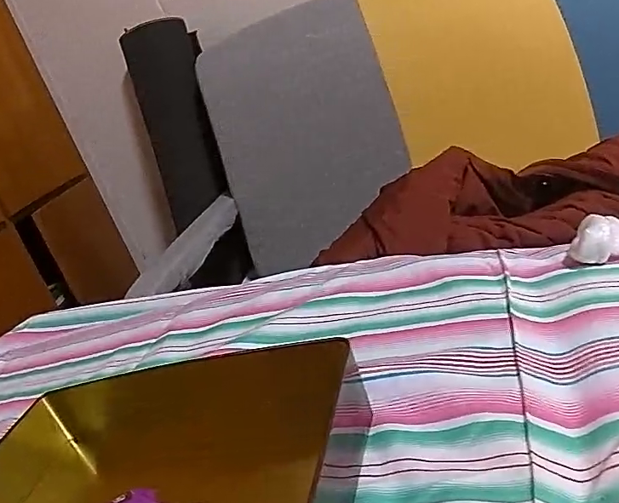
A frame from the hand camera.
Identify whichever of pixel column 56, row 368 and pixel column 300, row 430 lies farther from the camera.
pixel column 56, row 368
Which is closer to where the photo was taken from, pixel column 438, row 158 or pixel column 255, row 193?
pixel column 438, row 158
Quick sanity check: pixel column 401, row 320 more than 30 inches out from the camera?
no
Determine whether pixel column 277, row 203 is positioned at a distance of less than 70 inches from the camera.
yes
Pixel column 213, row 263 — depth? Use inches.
45.0 inches
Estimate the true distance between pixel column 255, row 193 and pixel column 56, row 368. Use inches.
24.4 inches
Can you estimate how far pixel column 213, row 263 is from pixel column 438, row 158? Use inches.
24.8 inches
